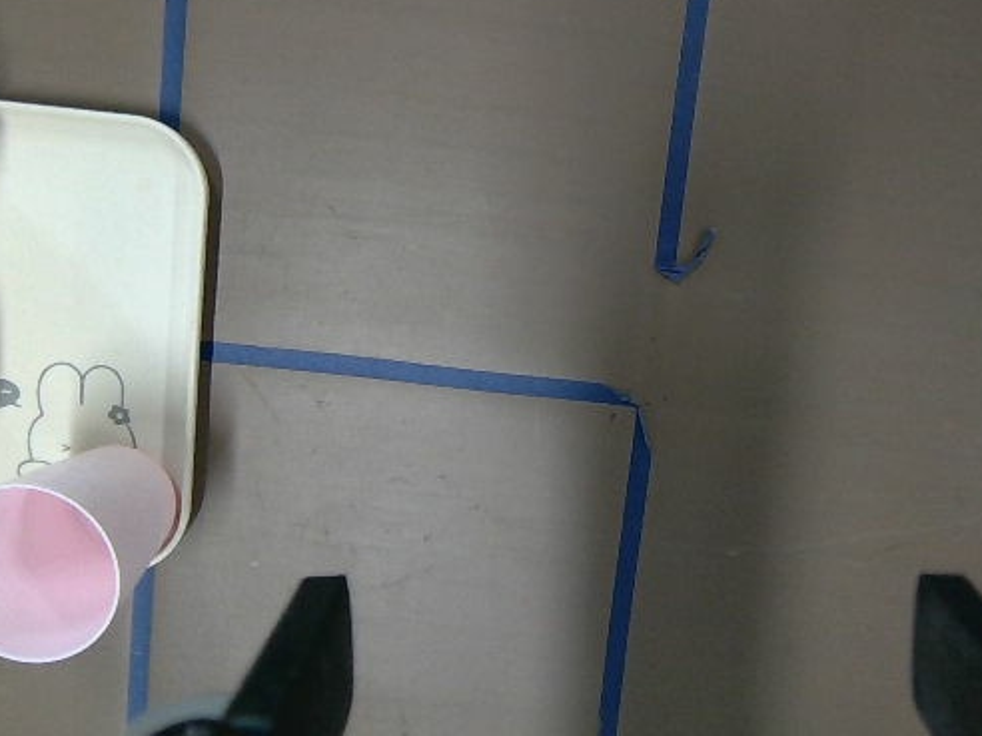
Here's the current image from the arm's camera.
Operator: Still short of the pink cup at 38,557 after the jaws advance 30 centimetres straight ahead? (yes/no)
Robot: No.
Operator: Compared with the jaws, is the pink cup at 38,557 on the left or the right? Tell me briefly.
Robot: The pink cup at 38,557? left.
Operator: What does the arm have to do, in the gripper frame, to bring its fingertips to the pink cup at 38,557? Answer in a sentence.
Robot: Shift 26.3 centimetres left, 11.1 centimetres down and 25.9 centimetres forward.
